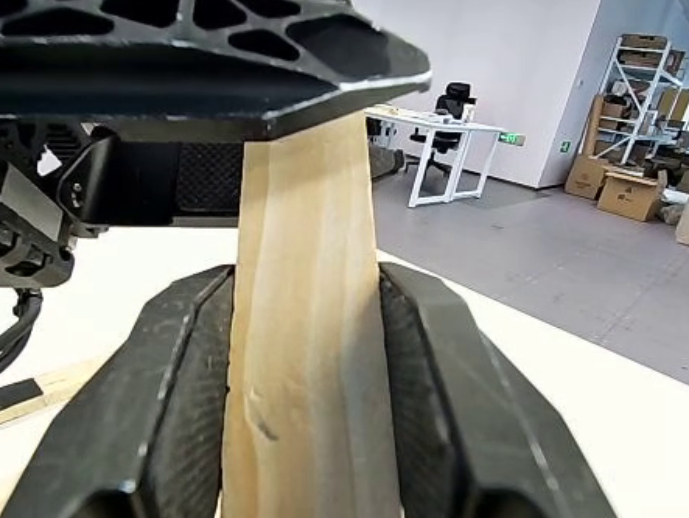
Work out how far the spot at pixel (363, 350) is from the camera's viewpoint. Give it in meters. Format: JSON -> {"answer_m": 0.084}
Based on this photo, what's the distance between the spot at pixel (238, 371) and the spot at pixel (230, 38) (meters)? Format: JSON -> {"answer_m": 0.055}
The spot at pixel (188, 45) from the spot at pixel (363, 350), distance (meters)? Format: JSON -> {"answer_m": 0.057}
